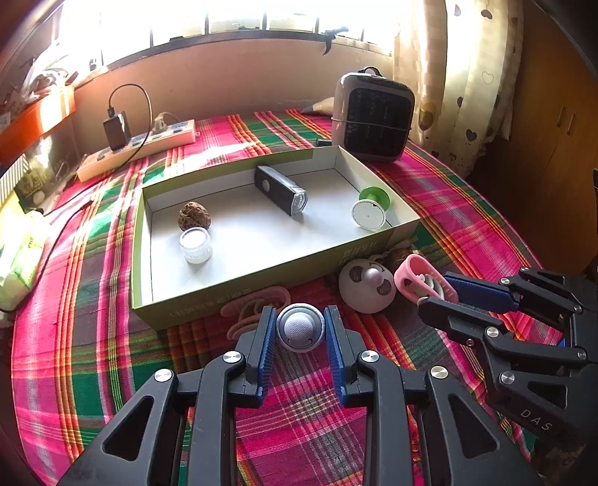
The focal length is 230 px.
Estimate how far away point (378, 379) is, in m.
0.07
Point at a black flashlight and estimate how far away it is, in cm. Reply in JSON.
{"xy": [280, 190], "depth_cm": 21.8}
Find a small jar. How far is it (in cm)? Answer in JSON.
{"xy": [195, 245], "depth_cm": 17.2}
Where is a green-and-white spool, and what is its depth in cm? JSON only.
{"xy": [370, 209], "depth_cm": 20.3}
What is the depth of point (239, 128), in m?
0.39
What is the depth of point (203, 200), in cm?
23.2
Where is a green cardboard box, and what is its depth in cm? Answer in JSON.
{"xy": [262, 278], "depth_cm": 14.8}
